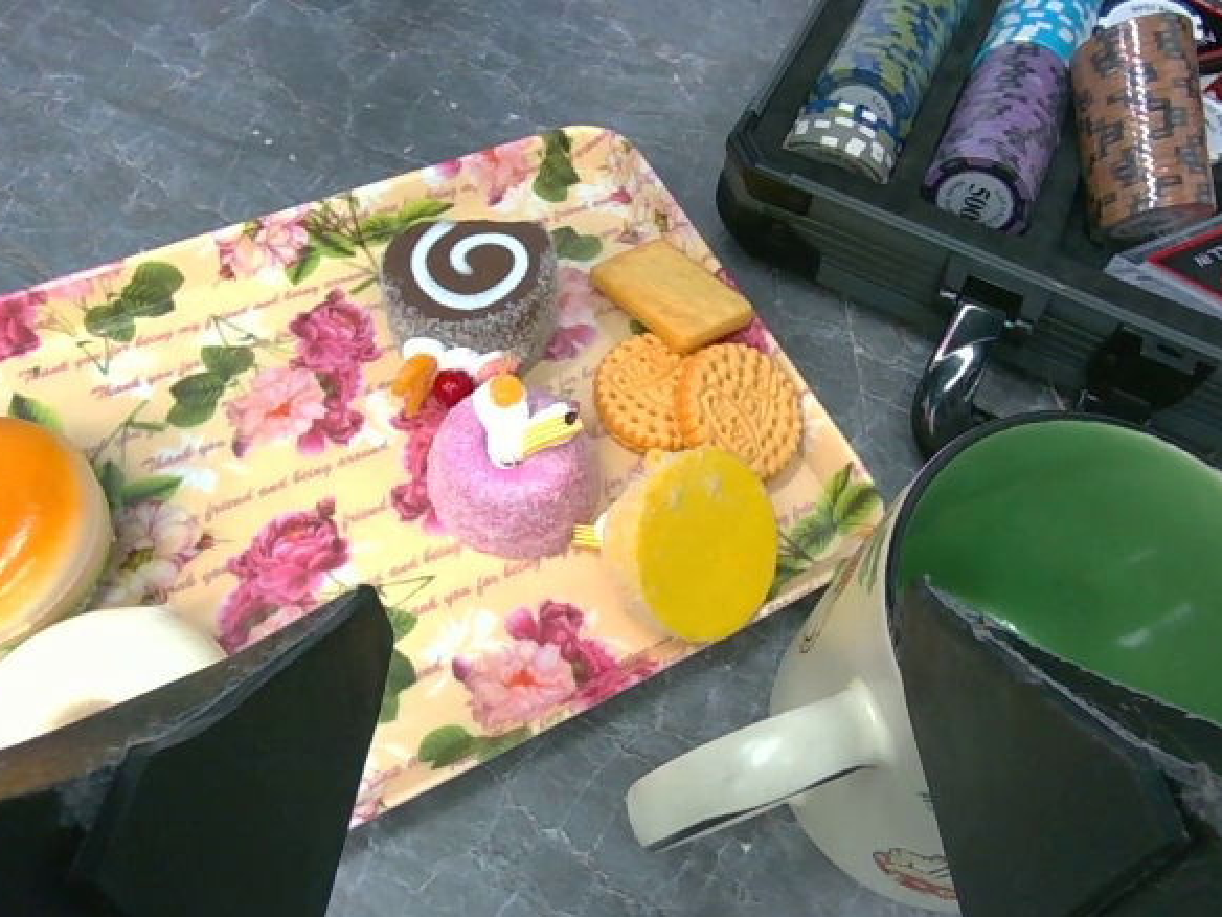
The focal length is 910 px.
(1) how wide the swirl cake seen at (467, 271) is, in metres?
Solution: Approximately 0.055 metres.
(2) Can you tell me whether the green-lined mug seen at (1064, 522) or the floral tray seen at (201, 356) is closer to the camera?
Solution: The green-lined mug.
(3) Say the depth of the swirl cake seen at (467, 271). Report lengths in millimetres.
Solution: Approximately 296 millimetres.
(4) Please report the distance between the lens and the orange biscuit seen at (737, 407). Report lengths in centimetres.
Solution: Approximately 29.8 centimetres.
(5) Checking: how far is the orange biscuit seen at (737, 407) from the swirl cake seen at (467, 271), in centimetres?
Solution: Approximately 9.9 centimetres.
